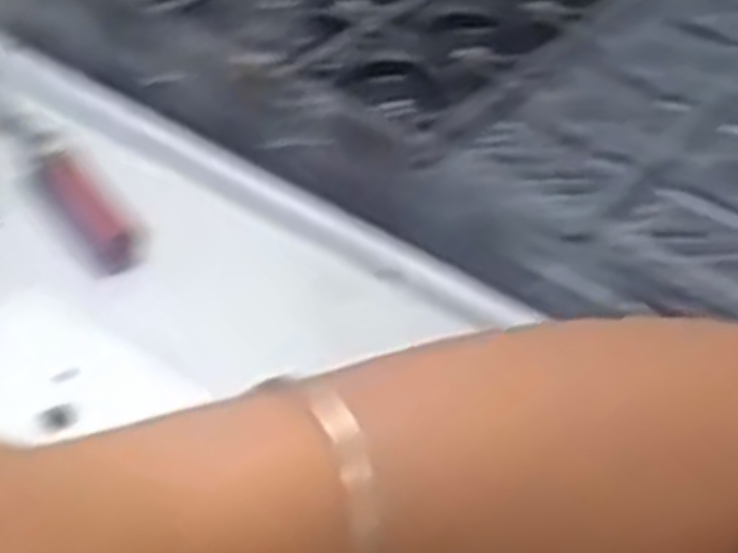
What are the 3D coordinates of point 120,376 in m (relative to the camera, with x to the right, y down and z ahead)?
(-0.077, 0.031, 0.419)

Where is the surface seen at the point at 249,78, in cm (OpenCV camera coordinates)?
(-4.9, -8.2, 55.1)

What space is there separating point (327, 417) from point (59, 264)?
181 mm

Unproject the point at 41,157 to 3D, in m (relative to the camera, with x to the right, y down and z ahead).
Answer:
(-0.131, -0.047, 0.533)

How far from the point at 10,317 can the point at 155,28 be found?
189 millimetres

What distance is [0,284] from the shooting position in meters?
0.431

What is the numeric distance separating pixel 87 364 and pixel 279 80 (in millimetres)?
173

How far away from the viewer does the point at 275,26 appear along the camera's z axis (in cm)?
57.4

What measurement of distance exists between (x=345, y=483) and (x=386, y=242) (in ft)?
0.596

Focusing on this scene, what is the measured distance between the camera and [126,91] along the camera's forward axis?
57.3cm

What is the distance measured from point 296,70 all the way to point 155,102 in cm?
6.6

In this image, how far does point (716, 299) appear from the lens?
0.471 metres

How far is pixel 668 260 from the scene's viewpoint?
1.555 ft

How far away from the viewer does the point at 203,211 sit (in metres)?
0.525

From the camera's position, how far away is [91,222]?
0.510 meters

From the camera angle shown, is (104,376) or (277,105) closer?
(104,376)

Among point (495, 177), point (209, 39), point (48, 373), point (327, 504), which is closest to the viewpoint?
point (327, 504)

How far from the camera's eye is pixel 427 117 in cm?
52.4

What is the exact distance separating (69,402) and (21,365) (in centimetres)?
2.3

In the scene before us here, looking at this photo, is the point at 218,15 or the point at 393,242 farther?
the point at 218,15

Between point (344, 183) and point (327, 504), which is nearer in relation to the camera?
point (327, 504)

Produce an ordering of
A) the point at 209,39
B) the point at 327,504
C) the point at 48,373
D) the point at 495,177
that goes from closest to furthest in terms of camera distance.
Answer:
the point at 327,504
the point at 48,373
the point at 495,177
the point at 209,39

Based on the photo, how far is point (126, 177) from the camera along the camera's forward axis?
53.3 cm
